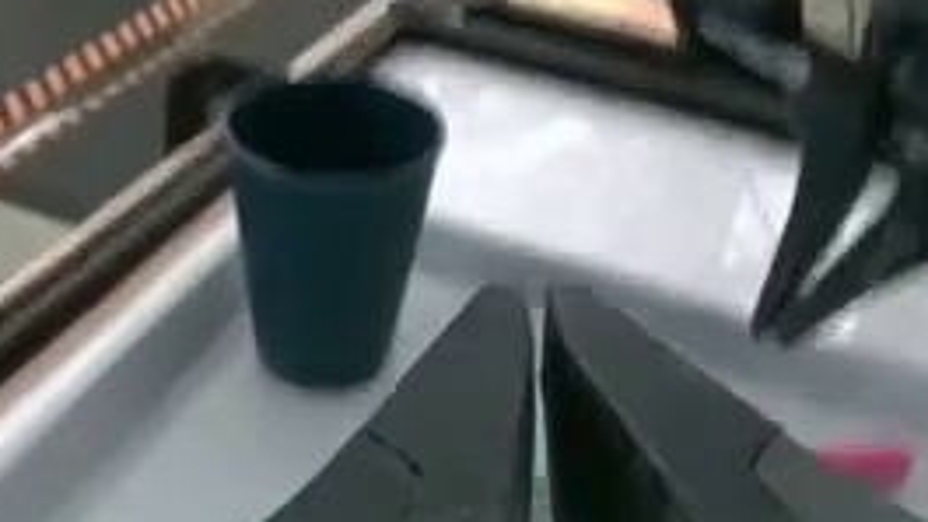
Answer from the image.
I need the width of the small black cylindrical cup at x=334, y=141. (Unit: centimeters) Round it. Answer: 7 cm
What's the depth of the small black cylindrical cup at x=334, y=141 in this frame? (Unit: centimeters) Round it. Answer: 46 cm
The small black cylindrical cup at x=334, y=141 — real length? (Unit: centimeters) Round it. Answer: 12 cm
